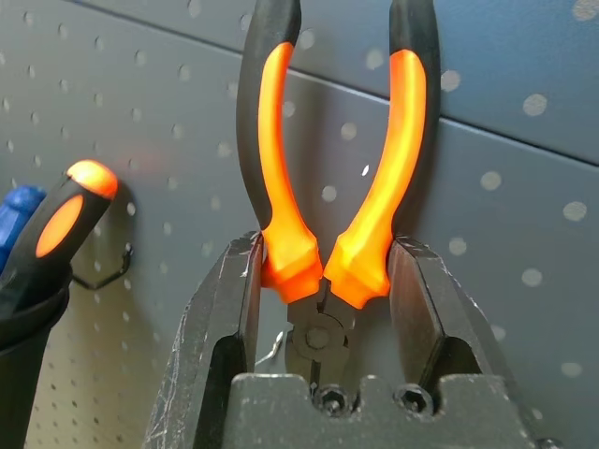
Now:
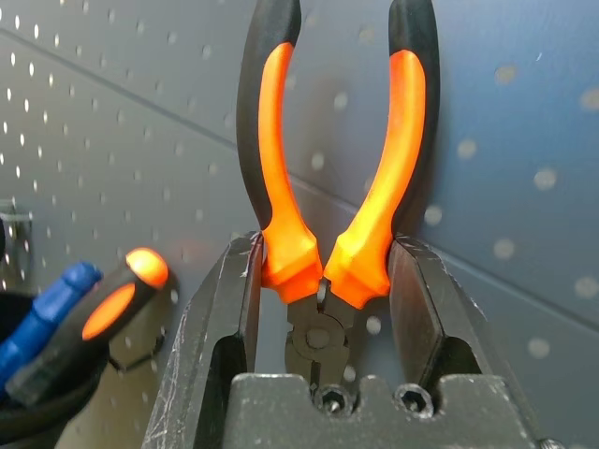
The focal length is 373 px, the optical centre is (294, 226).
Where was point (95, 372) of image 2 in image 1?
[61, 288]
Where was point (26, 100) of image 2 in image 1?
out of view
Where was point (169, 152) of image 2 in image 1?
[93, 50]
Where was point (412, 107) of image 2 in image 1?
moved
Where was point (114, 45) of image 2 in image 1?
out of view
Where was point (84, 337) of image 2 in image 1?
[38, 255]
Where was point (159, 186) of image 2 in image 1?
[91, 92]
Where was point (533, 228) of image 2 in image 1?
[478, 51]
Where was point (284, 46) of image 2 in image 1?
moved
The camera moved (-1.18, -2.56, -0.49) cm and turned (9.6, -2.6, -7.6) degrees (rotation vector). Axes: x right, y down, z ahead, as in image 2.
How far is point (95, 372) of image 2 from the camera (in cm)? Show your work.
Match in image 1: (61, 288)
Lens distortion: small
Corrected for the turn = (61, 288) rotated by (-9.6, 2.6, 7.6) degrees = (66, 321)
Parallax in y = 321 - 372 = -51 px
Pixels from centre = 321 - 226 = 95 px
Depth = (focal length * move down - pixels from centre * move ahead) / parallax = (373 * (-2.56) - 95 * (-0.49)) / (-51) = (-954.88 - (-46.55)) / (-51) = -908.33 / (-51) = 17.8 cm
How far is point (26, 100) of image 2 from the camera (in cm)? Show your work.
Match in image 1: out of view, so can't triangulate
Estimated depth ~ 27.1 cm
